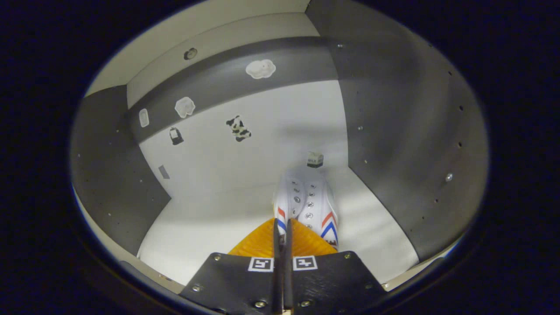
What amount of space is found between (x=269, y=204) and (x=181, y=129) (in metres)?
0.232

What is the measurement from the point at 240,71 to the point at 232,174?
0.730 feet

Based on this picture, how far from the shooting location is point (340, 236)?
166mm

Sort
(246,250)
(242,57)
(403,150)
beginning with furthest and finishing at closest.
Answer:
1. (242,57)
2. (403,150)
3. (246,250)

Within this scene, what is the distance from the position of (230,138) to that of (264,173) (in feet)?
0.346

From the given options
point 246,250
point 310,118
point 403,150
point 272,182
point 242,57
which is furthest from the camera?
point 272,182

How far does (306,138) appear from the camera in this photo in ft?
0.855

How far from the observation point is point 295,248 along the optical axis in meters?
0.086

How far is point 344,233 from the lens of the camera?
0.169 meters

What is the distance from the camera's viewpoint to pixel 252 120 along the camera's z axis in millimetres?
228

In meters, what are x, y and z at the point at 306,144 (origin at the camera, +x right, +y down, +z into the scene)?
(0.047, -0.035, 0.266)

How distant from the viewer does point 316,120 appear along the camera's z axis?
0.800 feet

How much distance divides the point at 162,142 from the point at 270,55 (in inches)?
11.20

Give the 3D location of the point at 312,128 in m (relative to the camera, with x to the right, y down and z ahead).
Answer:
(0.058, -0.068, 0.251)

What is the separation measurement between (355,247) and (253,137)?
0.844 ft

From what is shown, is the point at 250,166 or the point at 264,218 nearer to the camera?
the point at 264,218

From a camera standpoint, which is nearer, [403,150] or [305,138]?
[403,150]

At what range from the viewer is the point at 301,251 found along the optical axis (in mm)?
81

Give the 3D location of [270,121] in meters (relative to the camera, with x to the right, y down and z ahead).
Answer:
(-0.019, -0.076, 0.233)

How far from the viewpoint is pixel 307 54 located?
17.0 centimetres

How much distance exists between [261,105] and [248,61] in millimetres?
92

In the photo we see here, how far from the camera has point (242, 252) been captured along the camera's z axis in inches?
3.09
